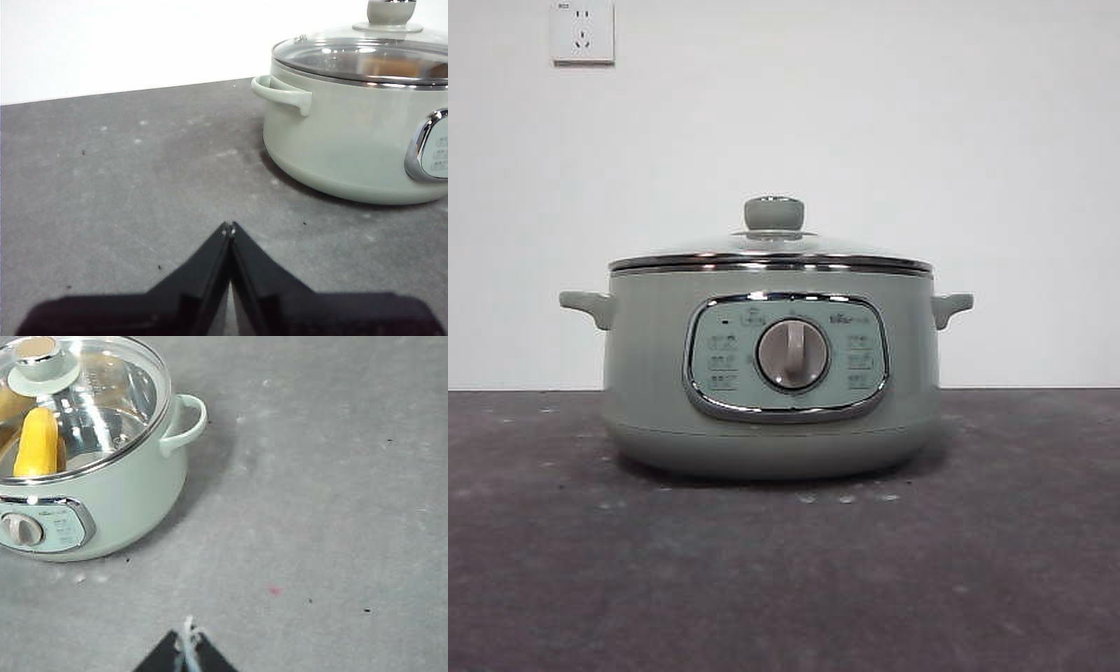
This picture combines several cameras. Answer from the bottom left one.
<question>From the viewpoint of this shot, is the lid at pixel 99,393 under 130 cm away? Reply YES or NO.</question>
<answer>YES</answer>
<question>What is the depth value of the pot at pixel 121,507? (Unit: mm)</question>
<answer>Looks like 504 mm.</answer>
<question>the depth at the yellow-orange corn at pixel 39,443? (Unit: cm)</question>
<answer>I'd estimate 55.7 cm.</answer>
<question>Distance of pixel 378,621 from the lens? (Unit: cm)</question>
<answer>Looks like 49.8 cm.</answer>
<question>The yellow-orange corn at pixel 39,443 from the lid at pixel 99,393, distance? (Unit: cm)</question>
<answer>The distance is about 9.1 cm.</answer>
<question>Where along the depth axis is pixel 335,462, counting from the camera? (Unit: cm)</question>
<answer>Maybe 63.8 cm.</answer>
